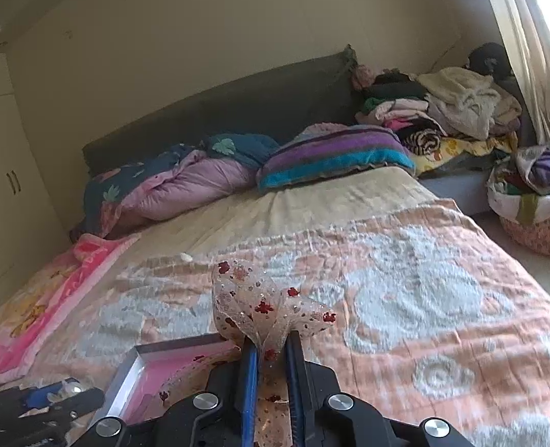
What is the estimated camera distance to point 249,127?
6.714 ft

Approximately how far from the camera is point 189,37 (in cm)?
205.4

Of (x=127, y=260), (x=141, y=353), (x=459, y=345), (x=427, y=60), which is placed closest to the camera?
(x=459, y=345)

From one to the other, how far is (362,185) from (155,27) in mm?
2147

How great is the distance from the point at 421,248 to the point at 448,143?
1.135m

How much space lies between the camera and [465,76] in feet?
4.668

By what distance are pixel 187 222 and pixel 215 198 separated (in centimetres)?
21.0

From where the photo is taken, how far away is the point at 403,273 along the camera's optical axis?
0.524m

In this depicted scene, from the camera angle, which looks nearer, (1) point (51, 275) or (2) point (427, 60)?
(1) point (51, 275)

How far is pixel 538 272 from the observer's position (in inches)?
37.96

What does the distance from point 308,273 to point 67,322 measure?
0.695 m

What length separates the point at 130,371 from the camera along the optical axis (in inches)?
17.44

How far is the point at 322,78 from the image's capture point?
1.924 metres

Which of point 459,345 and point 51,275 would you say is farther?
point 51,275

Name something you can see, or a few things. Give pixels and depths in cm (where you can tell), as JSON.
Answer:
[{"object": "sheer ribbon bow", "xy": [264, 304], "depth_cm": 12.3}, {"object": "clothes basket", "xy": [545, 204]}, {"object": "tray", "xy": [152, 362], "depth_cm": 47.5}]

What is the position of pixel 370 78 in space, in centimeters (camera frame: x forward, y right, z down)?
(178.2, 59.7, -93.4)

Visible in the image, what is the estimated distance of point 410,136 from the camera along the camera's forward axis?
1.435 meters

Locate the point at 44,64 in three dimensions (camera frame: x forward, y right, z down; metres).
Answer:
(2.077, -2.135, -1.591)
